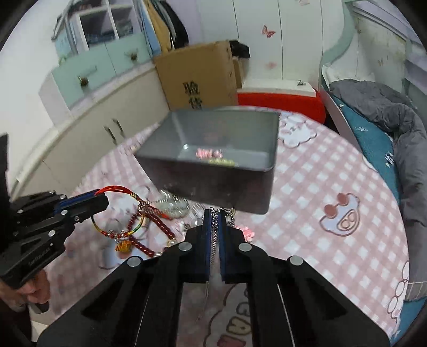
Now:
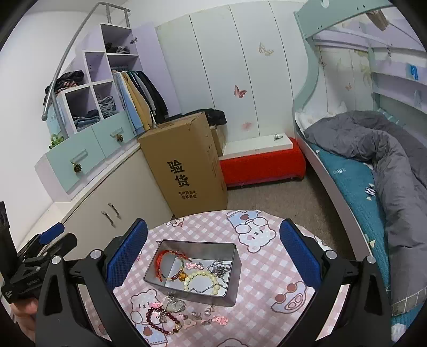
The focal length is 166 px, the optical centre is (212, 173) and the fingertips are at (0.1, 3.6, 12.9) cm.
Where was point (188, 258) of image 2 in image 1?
[201, 146]
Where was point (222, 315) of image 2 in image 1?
[246, 226]
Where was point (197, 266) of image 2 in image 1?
[214, 154]
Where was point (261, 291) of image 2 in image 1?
[306, 197]
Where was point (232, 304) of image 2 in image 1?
[264, 210]
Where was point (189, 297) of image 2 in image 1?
[197, 195]
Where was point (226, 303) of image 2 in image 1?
[256, 205]
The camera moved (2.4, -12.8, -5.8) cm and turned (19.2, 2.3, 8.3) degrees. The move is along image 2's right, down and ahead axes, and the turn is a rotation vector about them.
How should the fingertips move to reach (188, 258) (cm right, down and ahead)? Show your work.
Same point in image 1: (201, 146)
Lens distortion: too large to triangulate
Depth ~ 29.7 cm
Right of the camera ~ -5.0 cm
Down from the camera ~ 17.0 cm
Offset = (right, down, depth) - fingertips = (-5.0, 17.0, 29.7) - (0.1, 3.6, 12.9) = (-5.1, 13.4, 16.8) cm
Between the fingers? no
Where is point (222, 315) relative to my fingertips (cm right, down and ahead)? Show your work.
Same point in image 1: (246, 226)
Lens distortion: significant, but it mostly cancels in the depth
Corrected for the turn = (246, 226) rotated by (-19.2, -2.3, -8.3) degrees = (258, 290)
Shift in x = 258 - 222 = 36 px
Pixels from centre = 258 - 212 = 46 px
Depth = (focal length * move right - pixels from centre * move ahead) / shift = (166 * 2.4 - 46 * (-5.8)) / 36 = (398.4 - (-266.8)) / 36 = 665.2 / 36 = 18.5 cm
Right of the camera ~ 1.5 cm
Down from the camera ~ 21.9 cm
Offset = (right, down, depth) - fingertips = (1.5, 21.9, 18.5) - (0.1, 3.6, 12.9) = (1.4, 18.3, 5.6) cm
Between the fingers? no
